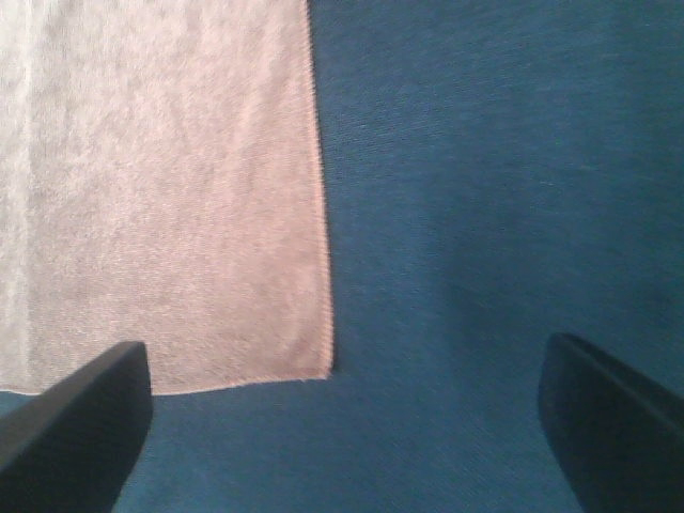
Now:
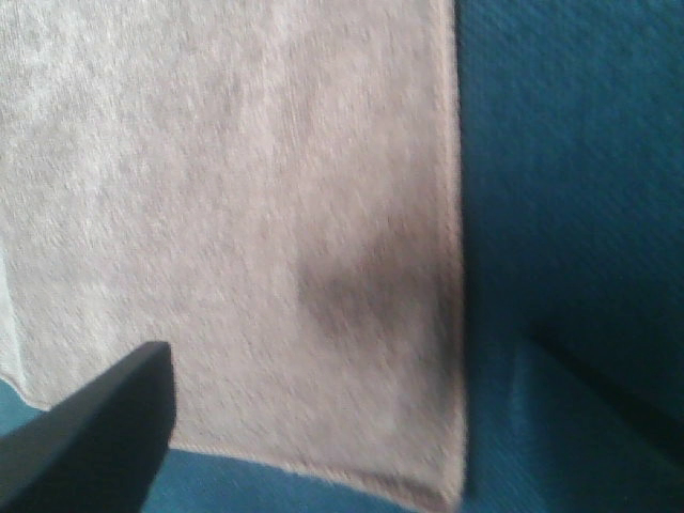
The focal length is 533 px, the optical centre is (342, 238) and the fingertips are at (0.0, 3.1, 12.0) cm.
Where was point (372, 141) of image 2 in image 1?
[283, 192]
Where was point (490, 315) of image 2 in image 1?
[341, 269]
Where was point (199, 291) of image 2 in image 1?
[178, 287]
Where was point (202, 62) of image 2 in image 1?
[193, 159]
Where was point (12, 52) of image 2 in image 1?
[60, 156]
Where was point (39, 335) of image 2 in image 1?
[47, 340]
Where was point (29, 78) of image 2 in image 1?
[70, 171]
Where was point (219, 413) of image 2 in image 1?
[186, 364]
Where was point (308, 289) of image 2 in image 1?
[249, 271]
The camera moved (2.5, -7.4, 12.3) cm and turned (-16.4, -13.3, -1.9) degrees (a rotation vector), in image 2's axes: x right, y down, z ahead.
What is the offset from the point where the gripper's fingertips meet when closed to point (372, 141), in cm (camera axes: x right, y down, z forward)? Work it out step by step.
In image 1: (283, 192)
Lens distortion: small
With the camera's turn undone = (283, 192) rotated by (16.4, 13.3, 1.9) degrees = (413, 29)
Parallax in y = 29 − 141 = -112 px
Pixels from centre = 29 − 238 = -209 px
Depth = (focal length × move down − pixels from centre × move ahead) ÷ parallax = (533 × (-7.4) − (-209) × 12.3) ÷ (-112) = (-3944.2 − (-2570.7)) ÷ (-112) = -1373.5 ÷ (-112) = 12.3 cm
Right of the camera = (x − centre x) × depth ÷ focal length = (372 − 342) × 12.3 ÷ 533 = 0.7 cm
Down from the camera = (y − centre y) × depth ÷ focal length = (141 − 238) × 12.3 ÷ 533 = -2.2 cm
From the fingertips = (right, down, depth) − fingertips = (0.7, -2.2, 12.3) − (0.0, 3.1, 12.0) = (0.7, -5.3, 0.3) cm
If I closed now, would that point be between the fingertips? no
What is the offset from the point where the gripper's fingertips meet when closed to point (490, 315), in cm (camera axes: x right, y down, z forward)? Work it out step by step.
In image 1: (341, 269)
Lens distortion: small
With the camera's turn undone = (341, 269) rotated by (16.4, 13.3, 1.9) degrees = (471, 114)
Parallax in y = 114 − 315 = -201 px
Pixels from centre = 114 − 238 = -124 px
Depth = (focal length × move down − pixels from centre × move ahead) ÷ parallax = (533 × (-7.4) − (-124) × 12.3) ÷ (-201) = (-3944.2 − (-1525.2)) ÷ (-201) = -2419 ÷ (-201) = 12.0 cm
Right of the camera = (x − centre x) × depth ÷ focal length = (490 − 342) × 12.0 ÷ 533 = 3.3 cm
Down from the camera = (y − centre y) × depth ÷ focal length = (315 − 238) × 12.0 ÷ 533 = 1.7 cm
From the fingertips = (right, down, depth) − fingertips = (3.3, 1.7, 12.0) − (0.0, 3.1, 12.0) = (3.3, -1.4, 0.0) cm
If I closed now, would that point be between the fingertips? maybe
